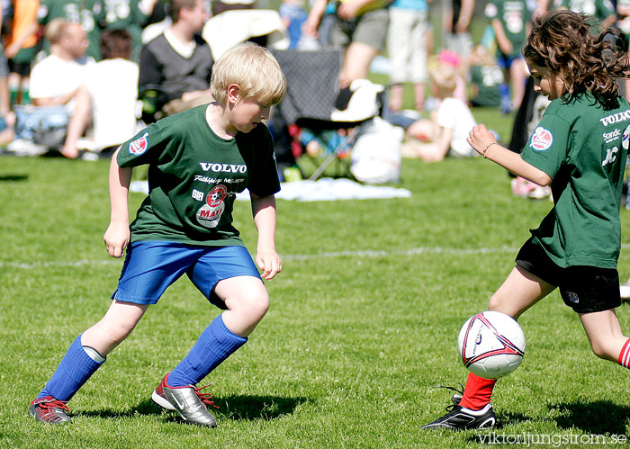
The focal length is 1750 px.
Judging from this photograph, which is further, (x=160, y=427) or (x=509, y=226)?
(x=509, y=226)

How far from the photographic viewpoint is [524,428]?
7.08m

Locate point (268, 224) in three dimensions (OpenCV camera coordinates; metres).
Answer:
(-0.20, 0.00, 7.41)

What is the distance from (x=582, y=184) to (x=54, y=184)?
12.7 meters

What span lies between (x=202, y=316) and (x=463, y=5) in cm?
2712

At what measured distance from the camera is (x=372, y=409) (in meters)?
7.52

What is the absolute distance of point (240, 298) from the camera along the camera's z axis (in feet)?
22.8

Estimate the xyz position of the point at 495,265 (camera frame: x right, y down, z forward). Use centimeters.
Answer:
(132, 30, 1275)

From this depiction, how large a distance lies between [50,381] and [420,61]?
24997 mm

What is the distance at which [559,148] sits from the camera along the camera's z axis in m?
6.30

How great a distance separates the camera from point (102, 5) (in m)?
28.4

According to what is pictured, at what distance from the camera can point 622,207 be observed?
55.7 feet

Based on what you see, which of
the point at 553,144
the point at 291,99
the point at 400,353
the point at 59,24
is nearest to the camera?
the point at 553,144

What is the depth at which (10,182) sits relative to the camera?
18719 mm

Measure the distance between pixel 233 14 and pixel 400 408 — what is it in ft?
38.8

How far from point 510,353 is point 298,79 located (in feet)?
39.5

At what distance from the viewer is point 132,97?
2206 cm

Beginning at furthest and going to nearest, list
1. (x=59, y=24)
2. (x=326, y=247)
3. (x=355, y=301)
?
(x=59, y=24), (x=326, y=247), (x=355, y=301)

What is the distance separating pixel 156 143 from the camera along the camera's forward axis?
677 centimetres

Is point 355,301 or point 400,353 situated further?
point 355,301

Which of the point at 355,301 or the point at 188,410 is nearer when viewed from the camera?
the point at 188,410

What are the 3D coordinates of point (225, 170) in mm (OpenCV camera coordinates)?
(-356, -214, 6941)

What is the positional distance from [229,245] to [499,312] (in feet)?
3.72
